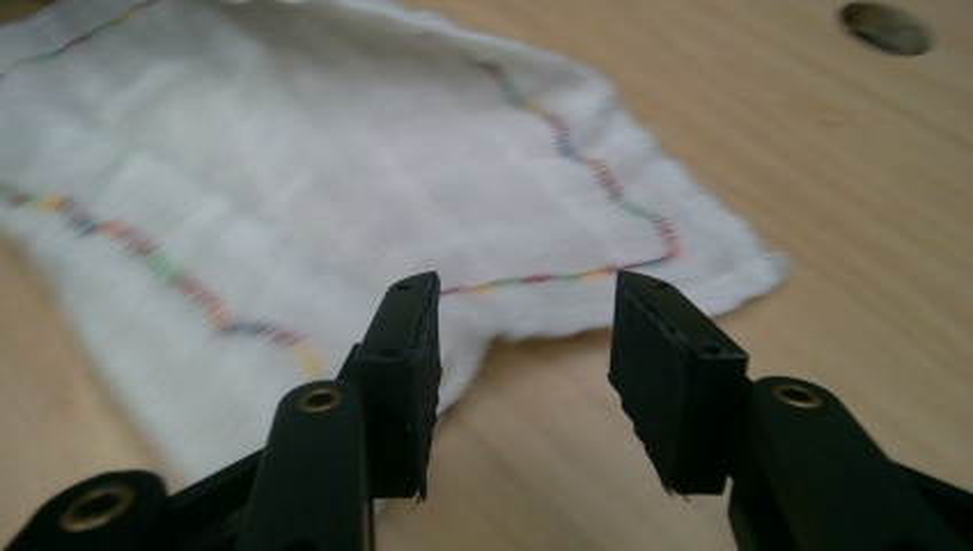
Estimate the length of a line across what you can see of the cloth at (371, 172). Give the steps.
True span ≈ 23.1 cm
Edge pixels: (38, 265), (617, 104)
Apparent span = √((617 − 38)² + (265 − 104)²) = 601 px
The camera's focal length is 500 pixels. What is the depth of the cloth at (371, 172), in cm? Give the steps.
Distance = focal length × true span ÷ apparent span = 500 × 23.1 ÷ 601 = 19.2 cm
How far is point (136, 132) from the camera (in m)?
0.199
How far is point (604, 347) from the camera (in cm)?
16.5
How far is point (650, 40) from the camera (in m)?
0.254
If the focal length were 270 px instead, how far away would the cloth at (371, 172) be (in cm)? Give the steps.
Distance = focal length × true span ÷ apparent span = 270 × 23.1 ÷ 601 = 10.4 cm
